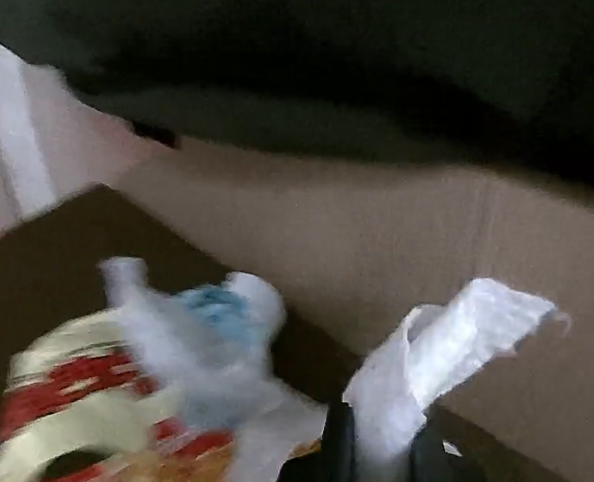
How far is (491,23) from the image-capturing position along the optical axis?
0.327 feet

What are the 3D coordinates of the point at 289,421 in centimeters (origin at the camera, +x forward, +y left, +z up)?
(14.3, 0.3, -5.6)

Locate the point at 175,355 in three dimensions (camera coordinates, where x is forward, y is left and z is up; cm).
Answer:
(15.7, 4.2, -3.8)

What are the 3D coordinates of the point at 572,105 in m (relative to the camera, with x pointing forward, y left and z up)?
(0.097, -0.063, 0.034)

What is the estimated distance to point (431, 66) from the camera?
11.9 centimetres

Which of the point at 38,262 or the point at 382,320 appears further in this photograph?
the point at 38,262

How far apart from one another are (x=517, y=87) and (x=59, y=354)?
0.665ft

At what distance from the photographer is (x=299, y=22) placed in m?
0.141

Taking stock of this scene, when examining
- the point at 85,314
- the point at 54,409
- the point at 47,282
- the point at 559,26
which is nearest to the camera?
the point at 559,26

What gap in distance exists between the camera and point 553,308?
0.139 meters

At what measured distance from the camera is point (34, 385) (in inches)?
6.67

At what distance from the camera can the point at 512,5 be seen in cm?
9.4

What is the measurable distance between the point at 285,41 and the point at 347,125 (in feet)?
0.119

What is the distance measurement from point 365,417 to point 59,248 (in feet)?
0.984

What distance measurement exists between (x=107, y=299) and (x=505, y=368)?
0.732ft

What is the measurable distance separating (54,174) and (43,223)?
1.101 feet

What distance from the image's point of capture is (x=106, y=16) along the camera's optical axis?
0.229 m

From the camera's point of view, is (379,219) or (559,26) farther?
(379,219)

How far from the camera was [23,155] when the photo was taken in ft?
2.150

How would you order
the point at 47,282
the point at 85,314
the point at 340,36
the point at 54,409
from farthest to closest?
the point at 47,282 > the point at 85,314 > the point at 54,409 > the point at 340,36

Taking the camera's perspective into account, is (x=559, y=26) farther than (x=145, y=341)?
No

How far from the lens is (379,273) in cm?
19.9

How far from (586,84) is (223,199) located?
8.34 inches
